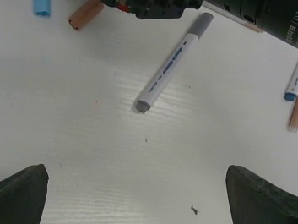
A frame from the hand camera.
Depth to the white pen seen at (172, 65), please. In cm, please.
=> 31.1
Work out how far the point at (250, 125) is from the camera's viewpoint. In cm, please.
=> 37.1
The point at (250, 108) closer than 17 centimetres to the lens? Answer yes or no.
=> No.
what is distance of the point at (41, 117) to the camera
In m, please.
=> 0.253
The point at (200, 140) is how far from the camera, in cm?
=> 33.4
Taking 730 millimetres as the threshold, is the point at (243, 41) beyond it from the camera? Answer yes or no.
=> No.
